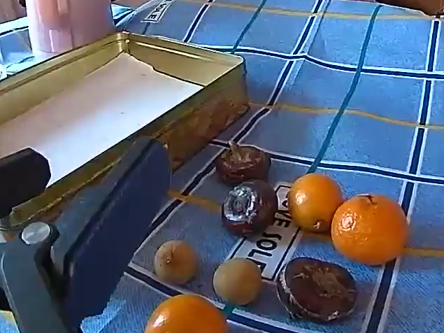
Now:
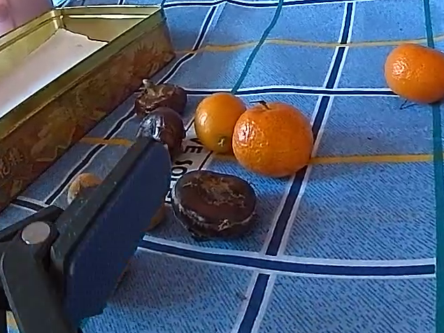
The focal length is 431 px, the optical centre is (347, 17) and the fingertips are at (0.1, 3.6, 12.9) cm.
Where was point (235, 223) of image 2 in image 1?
[342, 314]
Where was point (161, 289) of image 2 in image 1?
out of view
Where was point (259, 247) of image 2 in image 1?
out of view
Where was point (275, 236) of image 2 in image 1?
[371, 324]
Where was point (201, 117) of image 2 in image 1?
[297, 196]
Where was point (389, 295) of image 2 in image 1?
out of view
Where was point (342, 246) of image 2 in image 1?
out of view
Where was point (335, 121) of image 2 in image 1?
[420, 210]
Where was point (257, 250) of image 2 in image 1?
out of view
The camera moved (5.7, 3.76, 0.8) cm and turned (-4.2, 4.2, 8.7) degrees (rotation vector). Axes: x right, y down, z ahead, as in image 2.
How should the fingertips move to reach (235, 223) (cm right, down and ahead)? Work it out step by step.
Match in image 1: (342, 314)
Lens distortion: too large to triangulate
Estimated depth: about 17.6 cm
Right of the camera: about -5.1 cm
Down from the camera: about 9.4 cm
Offset = (right, down, depth) - fingertips = (-5.1, 9.4, 17.6) - (0.1, 3.6, 12.9) = (-5.2, 5.8, 4.7) cm
If I closed now, would that point be between the fingertips? no
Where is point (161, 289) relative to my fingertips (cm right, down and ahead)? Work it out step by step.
Match in image 1: out of view, so can't triangulate
Estimated depth: about 15.5 cm
Right of the camera: about -8.5 cm
Down from the camera: about 12.5 cm
Offset = (right, down, depth) - fingertips = (-8.5, 12.5, 15.5) - (0.1, 3.6, 12.9) = (-8.6, 8.9, 2.6) cm
If I closed now, would that point be between the fingertips? no
